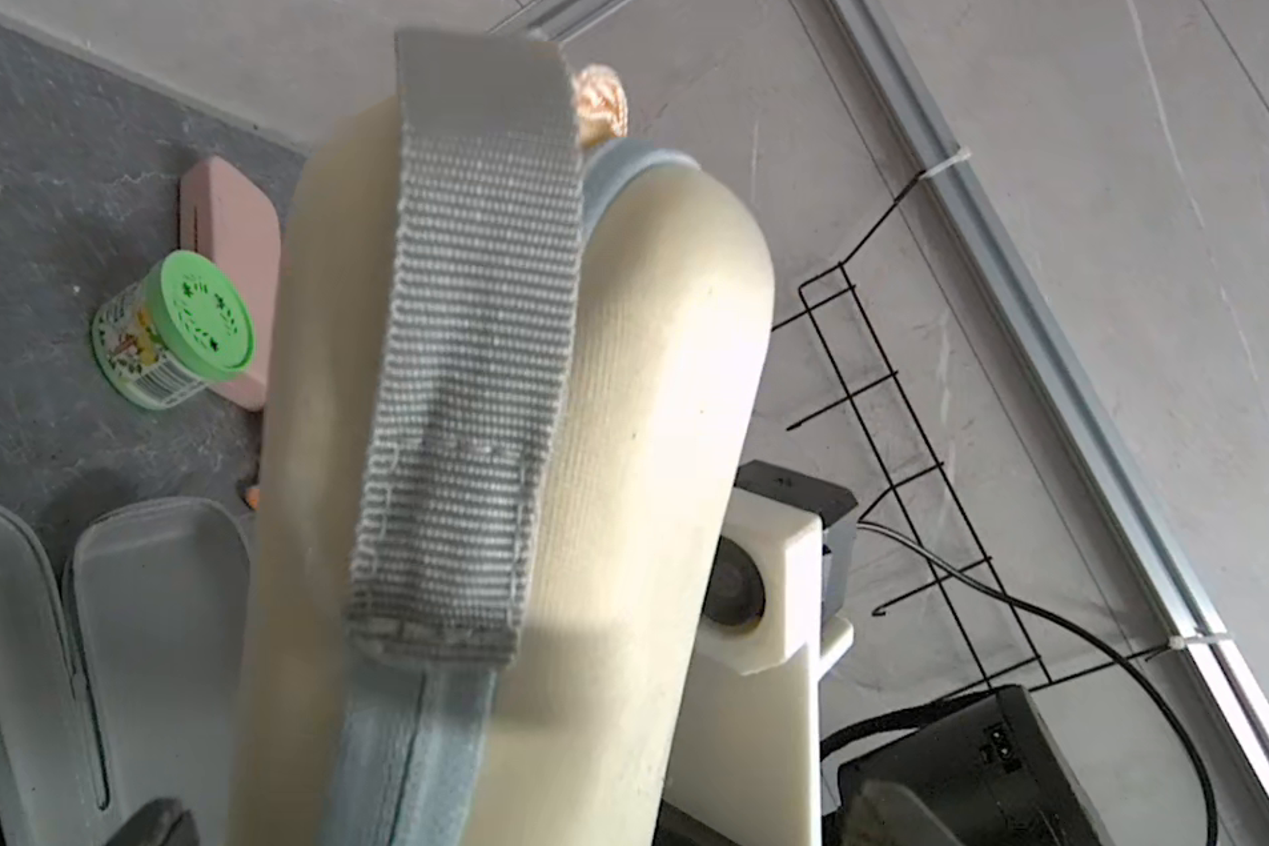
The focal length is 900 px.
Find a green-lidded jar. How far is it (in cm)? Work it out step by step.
Position in the image: (175, 340)
Endpoints: (112, 385), (235, 289)
Apparent size = sqrt((235 - 112)^2 + (385 - 289)^2) = 156 px
Real size: about 7.9 cm
Depth = focal length * real size / apparent size = 900 * 7.9 / 156 = 45.6 cm
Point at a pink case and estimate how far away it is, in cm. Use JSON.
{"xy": [228, 219], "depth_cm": 57.6}
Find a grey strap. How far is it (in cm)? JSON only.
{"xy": [486, 235], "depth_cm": 8.8}
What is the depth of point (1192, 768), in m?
0.649
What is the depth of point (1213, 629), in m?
0.642
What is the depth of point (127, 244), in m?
0.526
